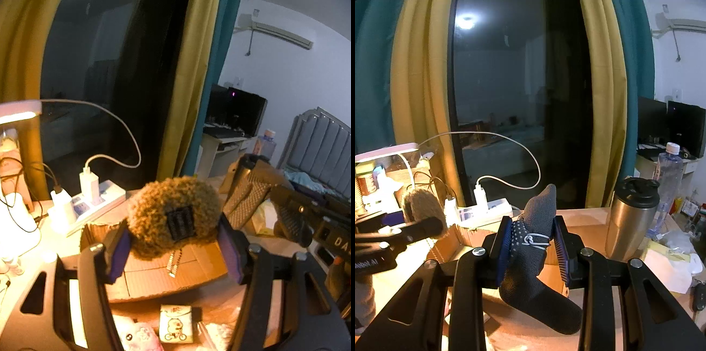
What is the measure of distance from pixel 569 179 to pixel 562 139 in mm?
257

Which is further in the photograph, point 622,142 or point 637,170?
point 637,170

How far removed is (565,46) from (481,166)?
2.699 feet

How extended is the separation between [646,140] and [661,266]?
1283 millimetres

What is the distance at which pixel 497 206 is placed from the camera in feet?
1.558

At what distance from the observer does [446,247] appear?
12.11 inches

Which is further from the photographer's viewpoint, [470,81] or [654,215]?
[470,81]

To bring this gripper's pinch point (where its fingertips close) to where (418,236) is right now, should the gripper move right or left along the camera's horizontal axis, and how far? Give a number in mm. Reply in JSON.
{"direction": "left", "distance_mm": 104}

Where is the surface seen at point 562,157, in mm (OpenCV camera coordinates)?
(188, -106, 966)

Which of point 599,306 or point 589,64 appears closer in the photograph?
point 599,306

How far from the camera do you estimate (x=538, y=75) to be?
75.8 centimetres

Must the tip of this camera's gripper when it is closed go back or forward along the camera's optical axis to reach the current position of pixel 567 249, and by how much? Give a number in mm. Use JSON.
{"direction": "back", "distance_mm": 46}

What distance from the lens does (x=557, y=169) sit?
3.236 ft

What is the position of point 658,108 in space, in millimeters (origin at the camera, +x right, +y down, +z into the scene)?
(1090, -580, 1022)

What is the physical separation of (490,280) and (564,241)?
47 mm

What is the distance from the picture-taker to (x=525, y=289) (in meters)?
0.088

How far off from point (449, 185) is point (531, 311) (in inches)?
22.34

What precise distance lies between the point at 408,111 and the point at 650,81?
160.7 centimetres

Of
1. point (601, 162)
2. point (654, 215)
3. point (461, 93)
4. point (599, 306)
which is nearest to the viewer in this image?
point (599, 306)

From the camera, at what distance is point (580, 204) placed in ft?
3.502

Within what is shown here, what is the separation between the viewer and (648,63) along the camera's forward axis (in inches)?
34.11

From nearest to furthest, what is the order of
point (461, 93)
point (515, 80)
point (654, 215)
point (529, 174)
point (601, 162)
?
point (654, 215) < point (461, 93) < point (515, 80) < point (601, 162) < point (529, 174)

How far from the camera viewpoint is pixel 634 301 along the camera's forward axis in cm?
4.2

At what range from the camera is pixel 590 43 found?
23.27 inches

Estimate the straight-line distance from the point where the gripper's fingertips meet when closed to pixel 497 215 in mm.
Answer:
335

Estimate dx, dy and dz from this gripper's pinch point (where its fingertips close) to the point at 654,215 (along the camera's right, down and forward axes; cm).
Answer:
(21.3, 3.3, 9.7)

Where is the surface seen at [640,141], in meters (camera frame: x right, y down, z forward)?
(0.893, -0.278, 1.110)
